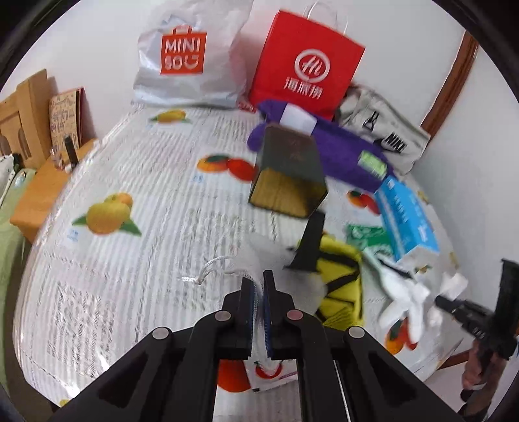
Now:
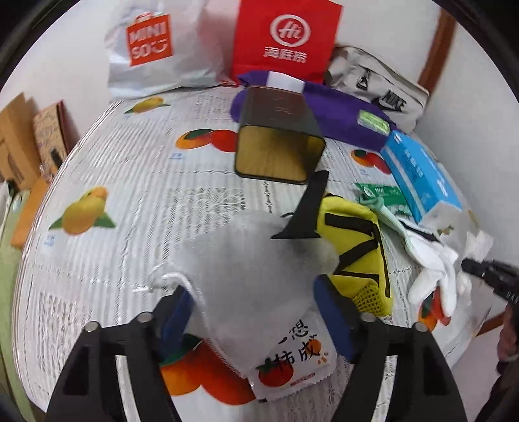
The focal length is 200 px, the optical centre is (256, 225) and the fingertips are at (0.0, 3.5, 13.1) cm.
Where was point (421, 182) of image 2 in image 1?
[404, 227]
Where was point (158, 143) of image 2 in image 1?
[181, 161]
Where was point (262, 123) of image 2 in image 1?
[277, 168]
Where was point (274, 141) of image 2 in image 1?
[284, 182]
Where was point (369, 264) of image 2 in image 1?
[347, 293]
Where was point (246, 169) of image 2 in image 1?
[258, 201]
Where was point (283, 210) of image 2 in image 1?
[285, 241]
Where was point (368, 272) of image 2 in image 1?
[346, 299]
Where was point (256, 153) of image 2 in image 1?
[268, 189]
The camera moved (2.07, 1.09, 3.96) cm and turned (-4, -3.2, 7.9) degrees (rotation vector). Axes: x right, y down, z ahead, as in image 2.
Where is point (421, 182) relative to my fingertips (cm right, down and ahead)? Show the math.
In image 1: (404, 227)
Lens distortion: too large to triangulate
Depth by eye ≈ 19.6 cm
Right of the camera ≈ 22.3 cm
Down from the camera ≈ -5.8 cm
Offset = (right, down, depth) − fingertips = (22.3, -5.8, 19.6) − (0.0, 3.5, 13.1) = (22.3, -9.3, 6.5) cm
Between the fingers? no
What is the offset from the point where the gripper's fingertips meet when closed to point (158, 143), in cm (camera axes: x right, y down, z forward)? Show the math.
In image 1: (181, 161)
Lens distortion: too large to triangulate
Depth by eye ≈ 21.5 cm
Right of the camera ≈ -12.3 cm
Down from the camera ≈ -10.4 cm
Offset = (right, down, depth) − fingertips = (-12.3, -10.4, 21.5) − (0.0, 3.5, 13.1) = (-12.3, -13.9, 8.4) cm
Between the fingers? no
